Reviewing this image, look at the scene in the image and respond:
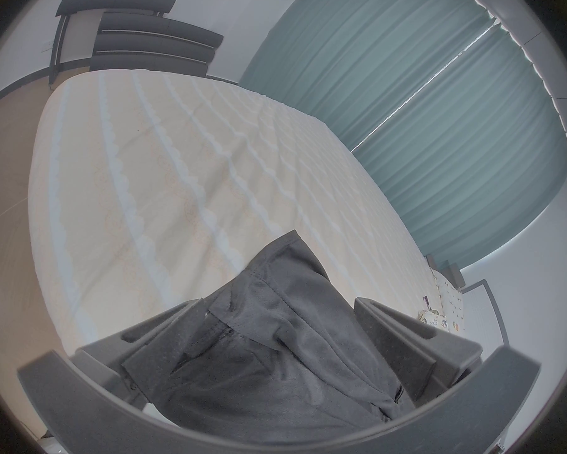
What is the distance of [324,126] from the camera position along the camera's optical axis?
1.037 metres

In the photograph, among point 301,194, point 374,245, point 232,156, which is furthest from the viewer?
point 374,245

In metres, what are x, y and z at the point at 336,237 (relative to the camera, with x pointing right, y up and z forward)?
(0.109, -0.022, 0.324)

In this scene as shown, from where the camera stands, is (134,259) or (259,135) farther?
(259,135)

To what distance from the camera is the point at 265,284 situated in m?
0.165

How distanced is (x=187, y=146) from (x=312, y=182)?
275mm

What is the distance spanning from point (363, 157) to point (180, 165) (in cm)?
157.7

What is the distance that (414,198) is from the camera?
125.1 centimetres

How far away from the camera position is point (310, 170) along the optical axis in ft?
1.354

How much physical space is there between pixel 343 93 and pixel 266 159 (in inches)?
60.13

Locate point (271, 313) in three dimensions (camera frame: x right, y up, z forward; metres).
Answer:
(-0.011, -0.082, 0.144)

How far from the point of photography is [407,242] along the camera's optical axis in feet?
2.782

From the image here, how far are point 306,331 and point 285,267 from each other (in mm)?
77

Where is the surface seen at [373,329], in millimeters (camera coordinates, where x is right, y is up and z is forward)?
(47, -54, 71)

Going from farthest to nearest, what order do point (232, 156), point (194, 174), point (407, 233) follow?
point (407, 233), point (232, 156), point (194, 174)

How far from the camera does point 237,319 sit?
124mm

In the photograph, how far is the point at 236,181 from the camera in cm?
22.9

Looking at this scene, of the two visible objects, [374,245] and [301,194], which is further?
[374,245]

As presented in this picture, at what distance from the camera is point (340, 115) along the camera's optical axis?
1296 mm

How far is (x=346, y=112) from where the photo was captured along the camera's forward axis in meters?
1.261

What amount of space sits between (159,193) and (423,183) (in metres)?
1.750

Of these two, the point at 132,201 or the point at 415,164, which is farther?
the point at 415,164

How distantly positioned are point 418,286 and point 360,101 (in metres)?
1.501
